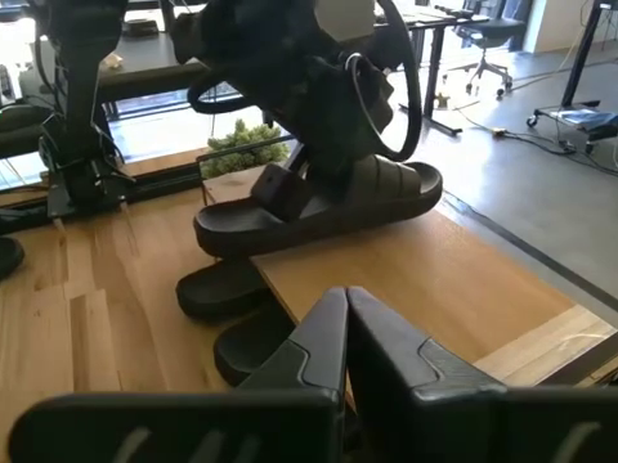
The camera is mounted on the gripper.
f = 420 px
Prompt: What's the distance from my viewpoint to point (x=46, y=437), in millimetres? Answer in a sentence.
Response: The depth of point (x=46, y=437) is 36 millimetres.

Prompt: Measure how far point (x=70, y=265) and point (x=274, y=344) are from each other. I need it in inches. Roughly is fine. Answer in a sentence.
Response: The vector from point (x=70, y=265) to point (x=274, y=344) has a length of 14 inches.

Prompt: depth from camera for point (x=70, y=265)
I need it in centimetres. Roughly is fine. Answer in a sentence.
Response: The camera sees point (x=70, y=265) at a depth of 60 centimetres.

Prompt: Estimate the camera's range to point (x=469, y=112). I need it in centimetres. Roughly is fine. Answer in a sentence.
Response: The z-distance from the camera to point (x=469, y=112) is 346 centimetres.

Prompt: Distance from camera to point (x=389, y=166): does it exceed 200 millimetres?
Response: Yes.

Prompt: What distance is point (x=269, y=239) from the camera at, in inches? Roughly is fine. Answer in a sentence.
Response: The distance from the camera to point (x=269, y=239) is 14 inches.

